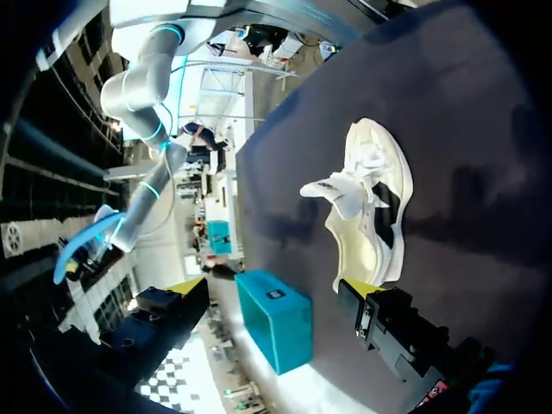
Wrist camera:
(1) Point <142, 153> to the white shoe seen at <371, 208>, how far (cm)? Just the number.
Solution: 754.6
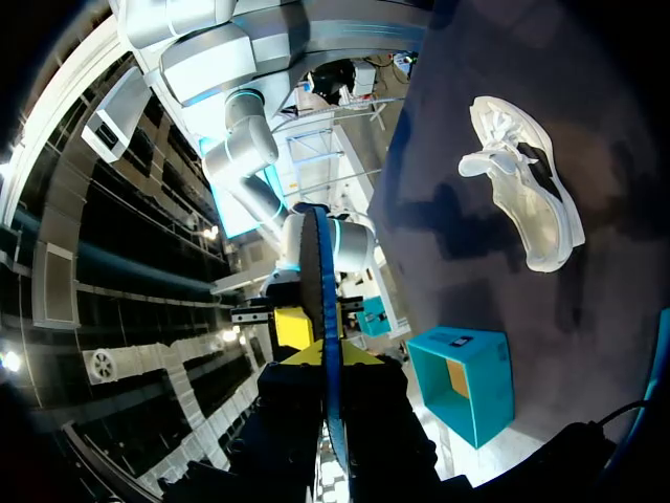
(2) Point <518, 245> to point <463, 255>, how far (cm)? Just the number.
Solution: 19.3
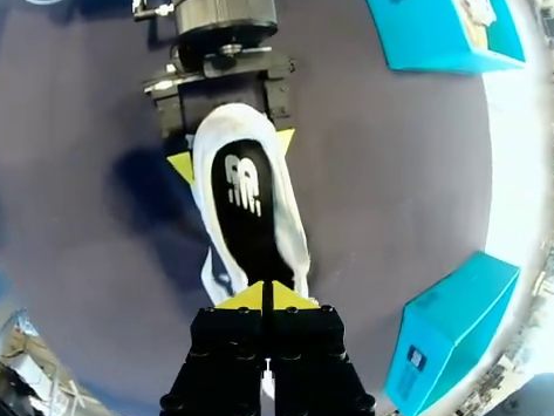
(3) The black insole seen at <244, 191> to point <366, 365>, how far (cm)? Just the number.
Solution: 46.3
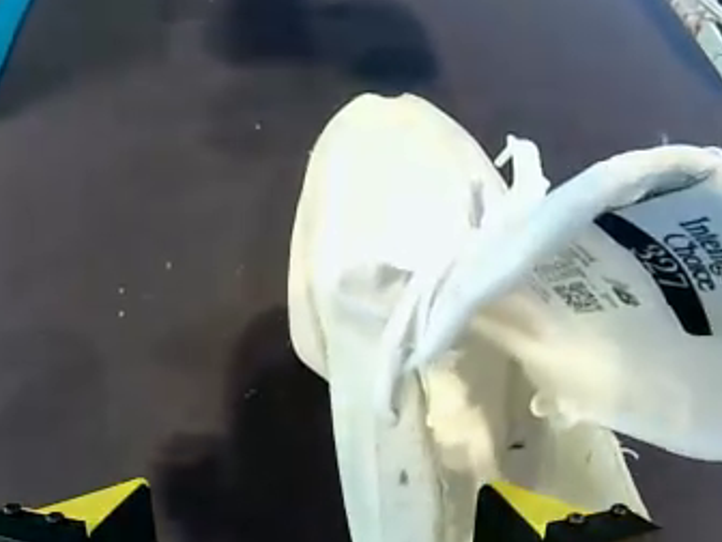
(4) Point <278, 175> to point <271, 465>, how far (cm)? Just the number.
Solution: 14.1
